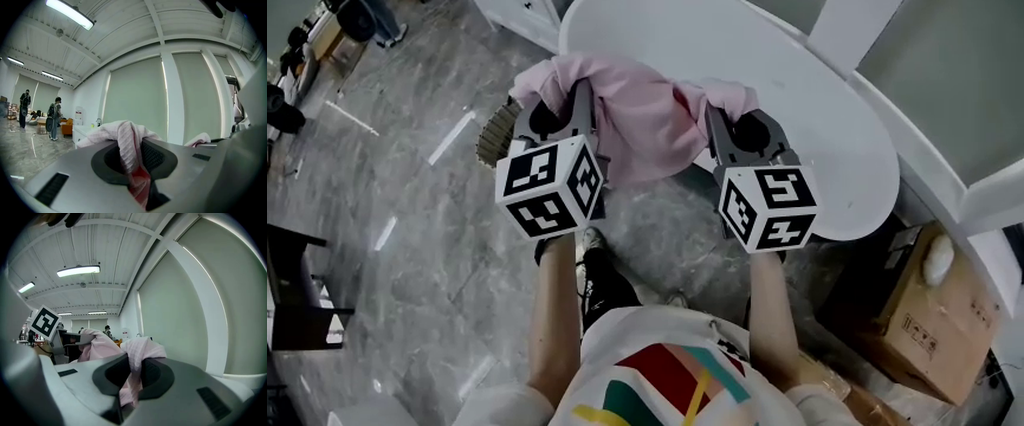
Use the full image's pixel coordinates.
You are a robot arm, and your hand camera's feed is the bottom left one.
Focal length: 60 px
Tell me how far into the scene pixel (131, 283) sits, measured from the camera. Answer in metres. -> I'd say 1.934 m.
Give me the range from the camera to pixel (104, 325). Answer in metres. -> Looks like 4.793 m.
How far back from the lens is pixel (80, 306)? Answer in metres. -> It's 3.164 m away.
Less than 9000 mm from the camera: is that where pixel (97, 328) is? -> yep
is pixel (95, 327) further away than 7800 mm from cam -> nope
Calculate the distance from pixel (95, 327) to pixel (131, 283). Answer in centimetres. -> Around 434.4 cm.
